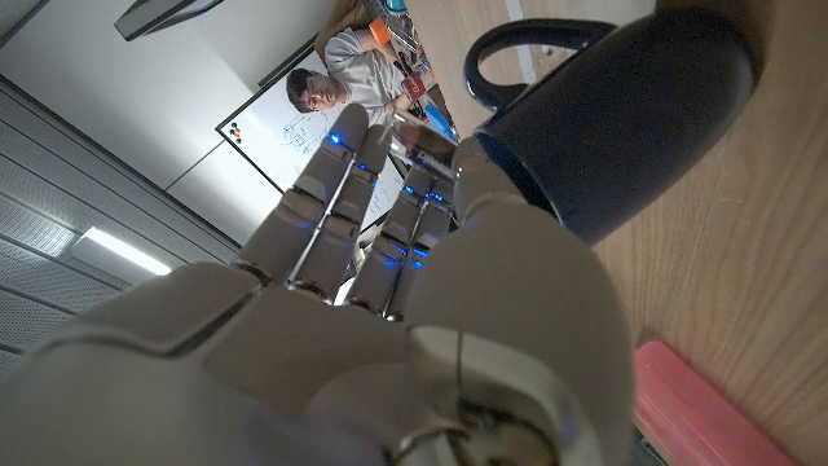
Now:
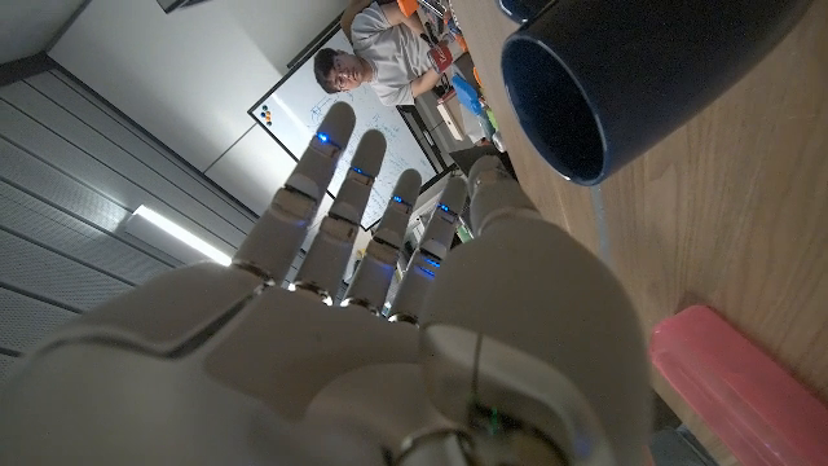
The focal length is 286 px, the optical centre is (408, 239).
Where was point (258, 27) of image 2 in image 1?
[228, 45]
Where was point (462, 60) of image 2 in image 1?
[434, 91]
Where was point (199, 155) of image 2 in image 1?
[161, 173]
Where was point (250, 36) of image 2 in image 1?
[220, 53]
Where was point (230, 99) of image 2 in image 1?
[198, 116]
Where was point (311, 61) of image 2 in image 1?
[283, 80]
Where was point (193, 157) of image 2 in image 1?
[154, 174]
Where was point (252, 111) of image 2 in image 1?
[221, 129]
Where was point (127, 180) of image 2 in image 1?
[76, 200]
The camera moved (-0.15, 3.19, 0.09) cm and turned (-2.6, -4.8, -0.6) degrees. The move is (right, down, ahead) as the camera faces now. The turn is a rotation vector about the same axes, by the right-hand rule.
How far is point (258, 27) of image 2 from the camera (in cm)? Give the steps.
Same point in image 1: (228, 45)
Lens distortion: small, but non-square pixels can throw off triangulation
Depth by eye ≈ 179.9 cm
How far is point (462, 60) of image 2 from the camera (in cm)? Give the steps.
Same point in image 1: (434, 91)
Lens distortion: small, but non-square pixels can throw off triangulation
Depth by eye ≈ 85.2 cm
